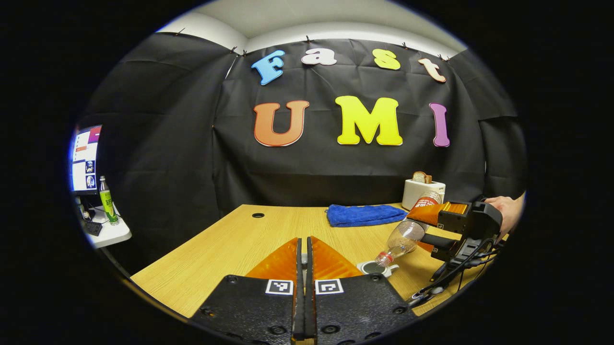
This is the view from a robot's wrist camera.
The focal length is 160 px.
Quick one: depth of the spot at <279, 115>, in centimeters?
Approx. 77.5 centimeters
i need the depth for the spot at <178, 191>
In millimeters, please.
Approx. 554 millimeters
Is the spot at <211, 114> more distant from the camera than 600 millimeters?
Yes
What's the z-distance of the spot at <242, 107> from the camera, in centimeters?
Approx. 78.6 centimeters
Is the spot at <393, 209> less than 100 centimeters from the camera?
Yes
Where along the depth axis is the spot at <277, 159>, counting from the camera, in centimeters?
Approx. 75.5 centimeters
